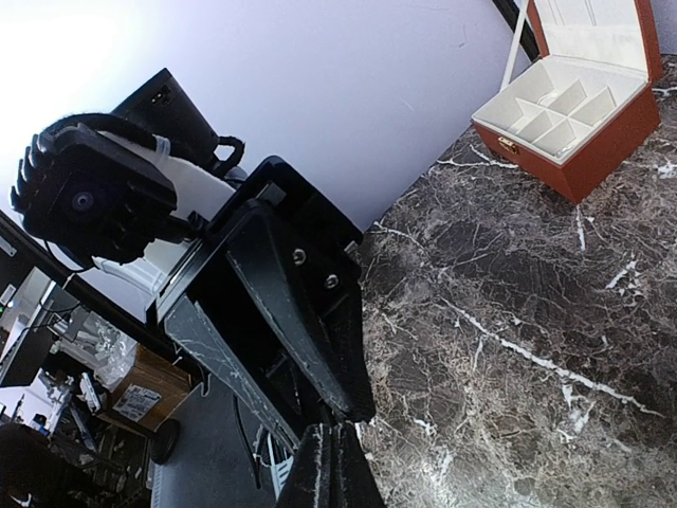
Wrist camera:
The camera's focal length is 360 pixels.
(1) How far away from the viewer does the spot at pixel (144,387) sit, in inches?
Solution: Around 27.2 inches.
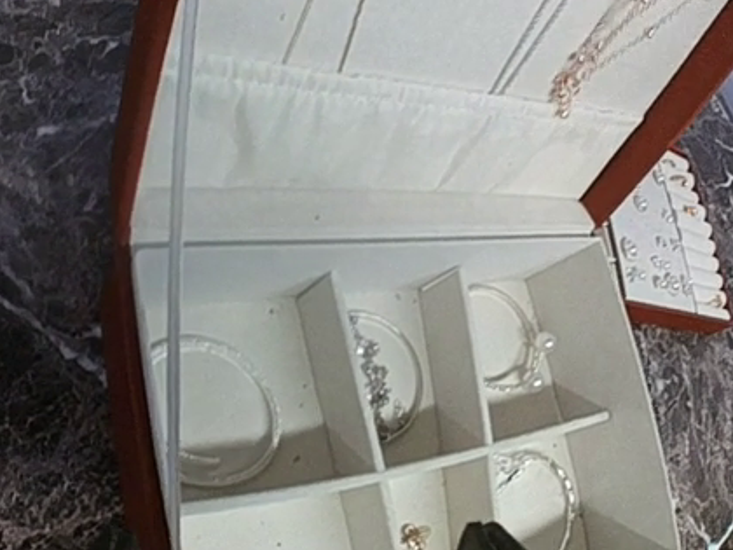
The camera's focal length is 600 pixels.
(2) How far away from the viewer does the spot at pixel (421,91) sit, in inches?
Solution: Around 7.5 inches.
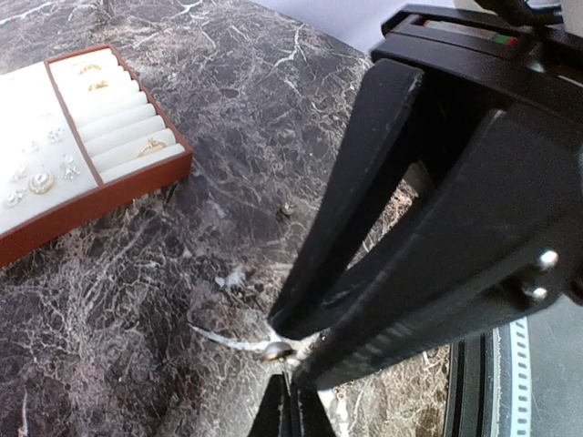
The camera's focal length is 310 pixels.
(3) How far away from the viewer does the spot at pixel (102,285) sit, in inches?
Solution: Around 5.7 inches.
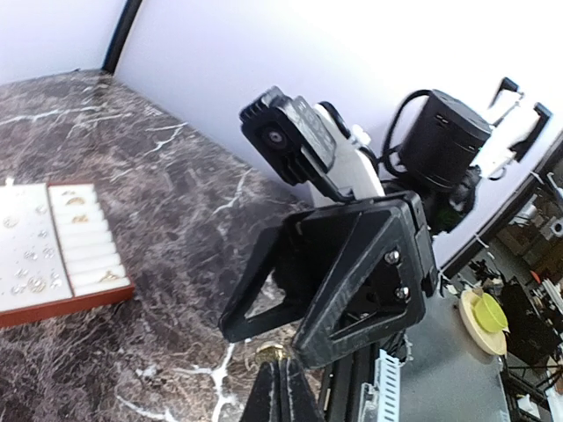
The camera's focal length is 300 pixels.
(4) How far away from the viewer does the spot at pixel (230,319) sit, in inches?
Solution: Around 6.3 inches.
